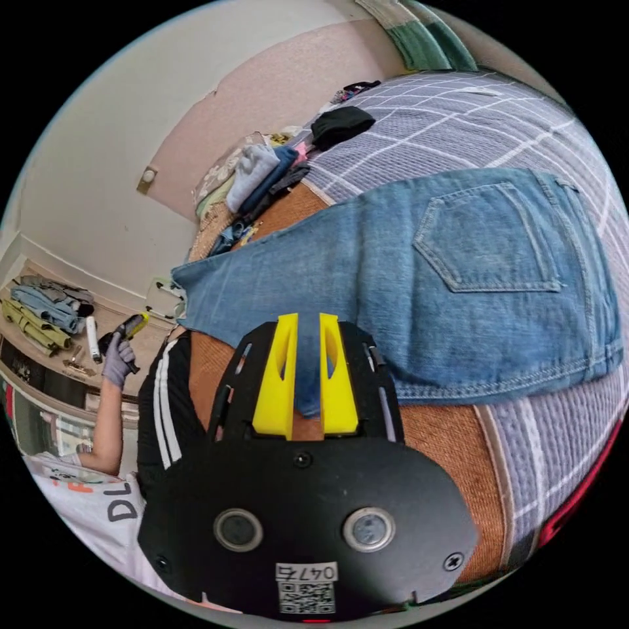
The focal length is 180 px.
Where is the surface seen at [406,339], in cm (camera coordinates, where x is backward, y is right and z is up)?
(-18.9, 10.0, -2.0)

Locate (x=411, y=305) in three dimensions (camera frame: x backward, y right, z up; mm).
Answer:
(-193, 109, 18)

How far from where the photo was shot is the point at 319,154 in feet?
1.490

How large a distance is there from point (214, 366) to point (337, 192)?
519 mm

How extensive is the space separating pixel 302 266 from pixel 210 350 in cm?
36.5

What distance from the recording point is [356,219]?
0.939ft

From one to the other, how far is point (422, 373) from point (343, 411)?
0.149 m

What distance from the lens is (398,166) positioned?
0.865 feet

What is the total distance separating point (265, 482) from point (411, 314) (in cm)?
20.2

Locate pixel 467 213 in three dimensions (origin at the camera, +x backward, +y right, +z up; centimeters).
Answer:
(-17.4, 20.7, 14.6)

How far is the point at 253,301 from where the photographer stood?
0.401 meters

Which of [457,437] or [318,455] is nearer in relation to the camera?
[318,455]

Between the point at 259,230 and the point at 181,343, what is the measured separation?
0.493m

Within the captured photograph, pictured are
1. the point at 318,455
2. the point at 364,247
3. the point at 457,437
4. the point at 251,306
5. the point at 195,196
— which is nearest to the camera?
the point at 318,455

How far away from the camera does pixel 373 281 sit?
9.03 inches

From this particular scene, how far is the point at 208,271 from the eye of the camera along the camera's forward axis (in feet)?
2.039

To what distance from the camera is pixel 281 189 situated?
469 millimetres

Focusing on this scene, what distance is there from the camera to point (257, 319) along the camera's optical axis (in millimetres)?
376

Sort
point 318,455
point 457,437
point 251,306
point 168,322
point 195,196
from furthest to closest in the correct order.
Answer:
point 168,322
point 195,196
point 251,306
point 457,437
point 318,455

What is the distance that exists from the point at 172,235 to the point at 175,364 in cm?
127.6

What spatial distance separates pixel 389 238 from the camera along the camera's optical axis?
24.1cm

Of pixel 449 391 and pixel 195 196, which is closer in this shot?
pixel 449 391
